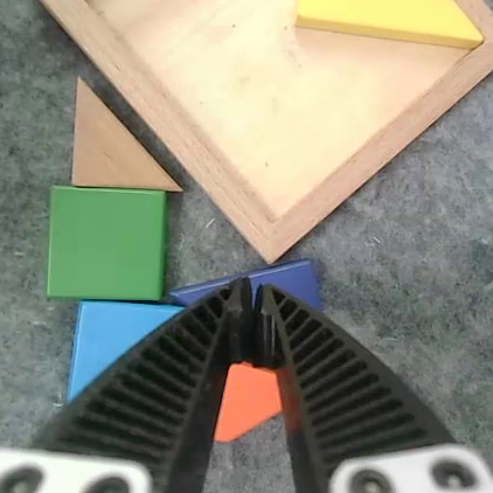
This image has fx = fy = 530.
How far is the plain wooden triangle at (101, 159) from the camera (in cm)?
17.9
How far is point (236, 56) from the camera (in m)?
0.195
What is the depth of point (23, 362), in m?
0.180
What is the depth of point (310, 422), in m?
0.088
